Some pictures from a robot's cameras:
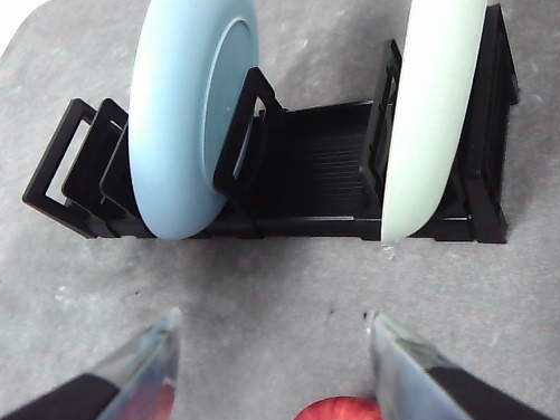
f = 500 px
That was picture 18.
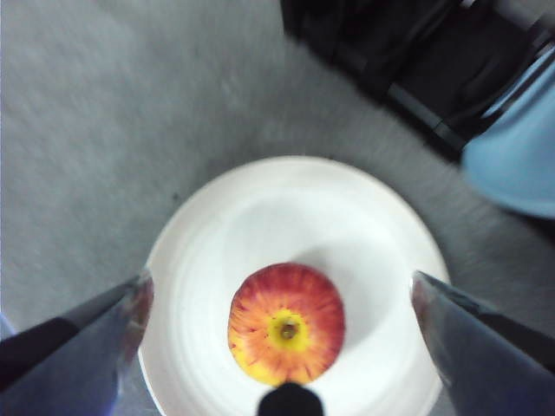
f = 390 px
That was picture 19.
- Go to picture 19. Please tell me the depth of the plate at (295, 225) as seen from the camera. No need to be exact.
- ~0.28 m.
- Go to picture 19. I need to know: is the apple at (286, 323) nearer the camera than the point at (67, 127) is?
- Yes.
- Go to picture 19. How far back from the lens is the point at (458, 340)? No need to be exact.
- ~0.11 m.
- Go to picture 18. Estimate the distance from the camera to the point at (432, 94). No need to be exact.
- ~0.20 m.
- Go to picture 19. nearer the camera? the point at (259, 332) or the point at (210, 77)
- The point at (259, 332).
